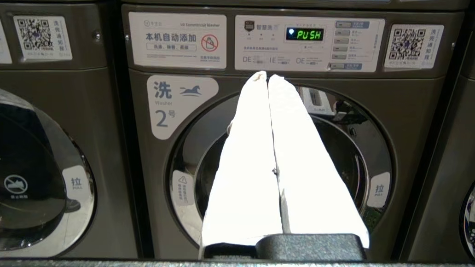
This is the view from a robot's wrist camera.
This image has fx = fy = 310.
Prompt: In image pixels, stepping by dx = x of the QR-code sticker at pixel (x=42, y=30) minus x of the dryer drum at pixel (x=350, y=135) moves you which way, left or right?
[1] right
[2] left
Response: 2

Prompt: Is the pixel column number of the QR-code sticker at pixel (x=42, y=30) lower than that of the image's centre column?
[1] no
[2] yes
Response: 2

